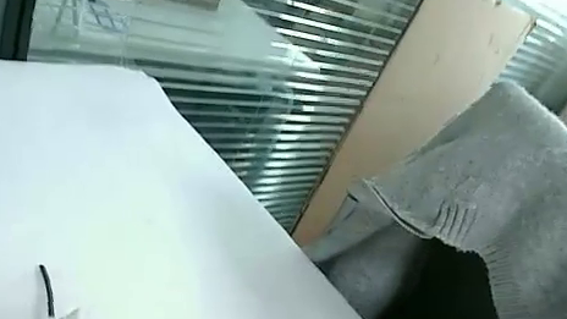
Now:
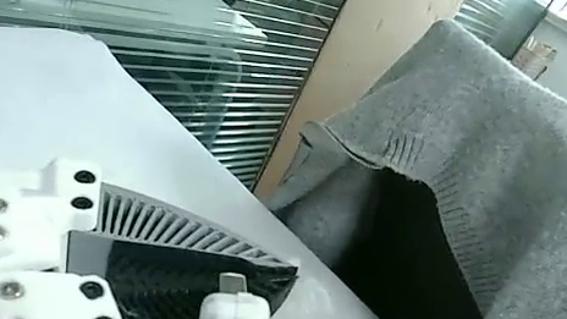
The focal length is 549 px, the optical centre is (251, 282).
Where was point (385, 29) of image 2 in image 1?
[442, 65]
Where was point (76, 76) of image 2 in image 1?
[125, 118]
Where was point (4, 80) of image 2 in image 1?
[54, 122]
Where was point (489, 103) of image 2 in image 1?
[550, 176]
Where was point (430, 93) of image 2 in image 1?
[486, 162]
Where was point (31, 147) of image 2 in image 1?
[74, 194]
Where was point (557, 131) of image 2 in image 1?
out of view
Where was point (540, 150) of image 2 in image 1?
out of view
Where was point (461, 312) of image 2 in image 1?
out of view
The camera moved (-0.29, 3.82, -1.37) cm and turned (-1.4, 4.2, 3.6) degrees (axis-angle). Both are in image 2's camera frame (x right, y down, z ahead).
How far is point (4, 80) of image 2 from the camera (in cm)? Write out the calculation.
Same point in image 1: (54, 122)
Lens distortion: small
With the camera's turn undone = (54, 122) rotated by (1.4, -4.2, -3.6) degrees = (-5, 117)
Shift in y = 117 − 80 = 37 px
Pixels from centre = 117 − 282 = -165 px
Depth = (focal length × move down − pixels from centre × move ahead) / shift = (549 × 3.82 − (-165) × (-1.37)) / 37 = (2097.18 − 226.05) / 37 = 1871.13 / 37 = 50.6 cm
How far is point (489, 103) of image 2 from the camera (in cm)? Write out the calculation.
Same point in image 1: (550, 176)
Lens distortion: small
With the camera's turn undone = (550, 176) rotated by (1.4, -4.2, -3.6) degrees = (494, 149)
Shift in y = 149 − 103 = 46 px
Pixels from centre = 149 − 282 = -133 px
Depth = (focal length × move down − pixels from centre × move ahead) / shift = (549 × 3.82 − (-133) × (-1.37)) / 46 = (2097.18 − 182.21) / 46 = 1914.97 / 46 = 41.6 cm
